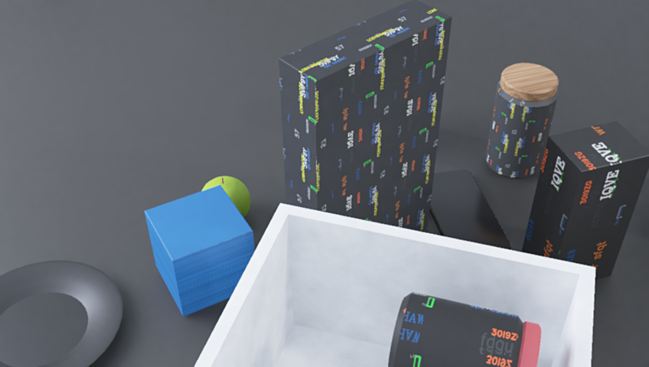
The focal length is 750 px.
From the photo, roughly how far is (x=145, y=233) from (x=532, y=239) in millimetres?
477

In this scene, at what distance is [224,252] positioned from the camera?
0.827 meters

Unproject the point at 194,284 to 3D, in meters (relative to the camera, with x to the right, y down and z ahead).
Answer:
(-0.143, 0.111, 0.832)

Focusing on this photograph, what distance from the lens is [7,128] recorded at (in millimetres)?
1133

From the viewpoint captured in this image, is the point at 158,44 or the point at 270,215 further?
the point at 158,44

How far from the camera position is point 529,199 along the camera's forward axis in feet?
3.295

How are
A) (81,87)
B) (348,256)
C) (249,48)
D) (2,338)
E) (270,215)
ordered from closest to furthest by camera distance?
1. (348,256)
2. (2,338)
3. (270,215)
4. (81,87)
5. (249,48)

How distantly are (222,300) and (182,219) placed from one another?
107mm

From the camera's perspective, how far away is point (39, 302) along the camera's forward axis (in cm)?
86.7

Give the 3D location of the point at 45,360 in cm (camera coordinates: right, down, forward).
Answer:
(-29.8, 18.9, 80.5)

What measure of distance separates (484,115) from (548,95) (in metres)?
0.204

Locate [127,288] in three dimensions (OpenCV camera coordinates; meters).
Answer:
(-0.232, 0.124, 0.887)

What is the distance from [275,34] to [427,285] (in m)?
0.734

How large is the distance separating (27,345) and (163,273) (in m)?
0.165

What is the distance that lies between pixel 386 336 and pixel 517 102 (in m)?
0.355

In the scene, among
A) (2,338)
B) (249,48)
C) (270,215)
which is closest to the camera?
(2,338)

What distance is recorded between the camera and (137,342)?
0.827 meters

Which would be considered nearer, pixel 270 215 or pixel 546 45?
pixel 270 215

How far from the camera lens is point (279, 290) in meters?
0.757

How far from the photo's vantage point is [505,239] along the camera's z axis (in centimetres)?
93.4

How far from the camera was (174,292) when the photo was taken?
851 mm

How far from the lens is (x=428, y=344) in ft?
2.048

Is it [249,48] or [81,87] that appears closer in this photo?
[81,87]
